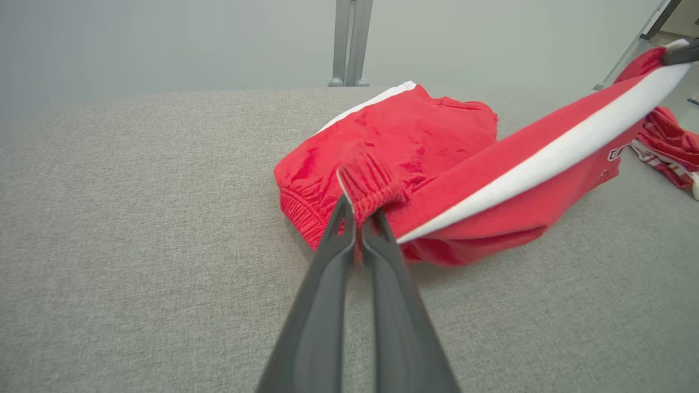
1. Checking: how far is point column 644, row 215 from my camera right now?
Looks like 27.3 centimeters.
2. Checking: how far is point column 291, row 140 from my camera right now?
Looks like 28.7 centimeters.
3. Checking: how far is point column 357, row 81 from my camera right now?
Looks like 71.3 centimeters.
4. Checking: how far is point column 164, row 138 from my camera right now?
Looks like 27.3 centimeters.
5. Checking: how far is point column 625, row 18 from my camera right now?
Looks like 76.6 centimeters.
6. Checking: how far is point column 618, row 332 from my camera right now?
Looks like 19.1 centimeters.
